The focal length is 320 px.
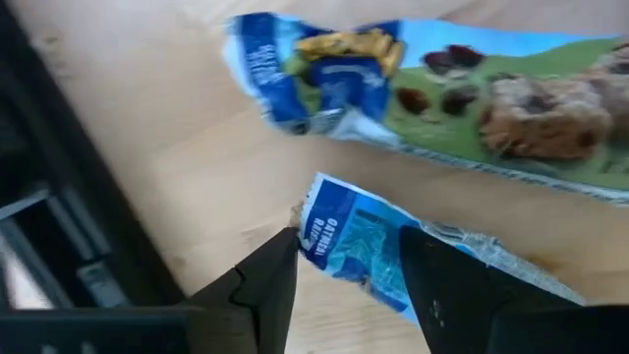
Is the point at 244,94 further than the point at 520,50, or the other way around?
the point at 244,94

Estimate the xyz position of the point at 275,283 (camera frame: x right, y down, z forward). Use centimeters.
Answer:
(-1.0, 2.4, 7.3)

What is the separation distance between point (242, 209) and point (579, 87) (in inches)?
4.94

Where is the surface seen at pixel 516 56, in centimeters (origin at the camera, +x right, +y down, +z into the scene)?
(5.4, -3.3, 8.5)

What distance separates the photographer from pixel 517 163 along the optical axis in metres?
0.090

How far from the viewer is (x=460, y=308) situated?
0.229 feet

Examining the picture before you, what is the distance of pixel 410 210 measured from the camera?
118mm

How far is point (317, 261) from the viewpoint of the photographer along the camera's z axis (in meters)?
0.103

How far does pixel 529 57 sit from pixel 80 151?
173 millimetres

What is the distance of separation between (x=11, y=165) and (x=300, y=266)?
0.387ft

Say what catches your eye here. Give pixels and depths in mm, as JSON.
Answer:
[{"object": "blue-silver wrapper", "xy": [359, 236], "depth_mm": 101}, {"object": "multicoloured wrapper", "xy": [462, 98], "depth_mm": 88}]

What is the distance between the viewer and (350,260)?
10.2cm

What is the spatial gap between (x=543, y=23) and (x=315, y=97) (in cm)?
6.5

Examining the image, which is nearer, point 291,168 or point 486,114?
point 486,114

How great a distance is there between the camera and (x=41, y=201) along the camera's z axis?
15.2 cm

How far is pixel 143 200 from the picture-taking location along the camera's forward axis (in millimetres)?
163

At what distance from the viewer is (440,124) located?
0.091 meters

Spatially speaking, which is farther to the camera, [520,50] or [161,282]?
[161,282]
